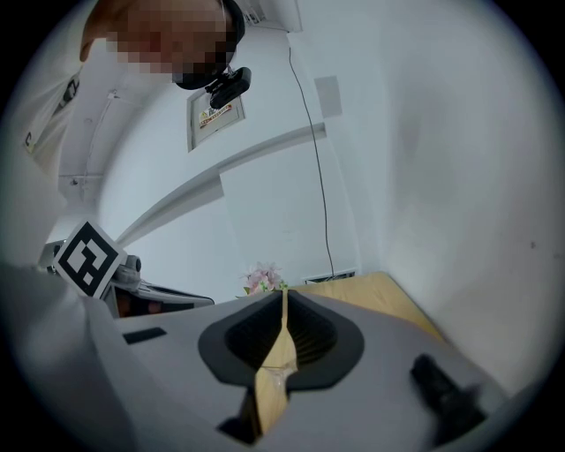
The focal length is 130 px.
Q1. Depth reading at the point at (236,138), in centimeters?
A1. 65.7

Q2. Tell me the distance from the camera to the point at (365,124). (in centimeters)
A2. 37.5

Q3. Next: the point at (220,204) or the point at (389,199), which is closer to the camera?
A3. point at (389,199)

Q4. Can you tell how far the point at (186,183) is from the camera, in centimeters?
A4. 80.0

Q5. which of the point at (299,203) and the point at (196,220) does the camera see from farther away
A5. point at (196,220)

Q6. How far does the point at (220,204) sit from the point at (186,183), in centimeters?
A6. 29.1

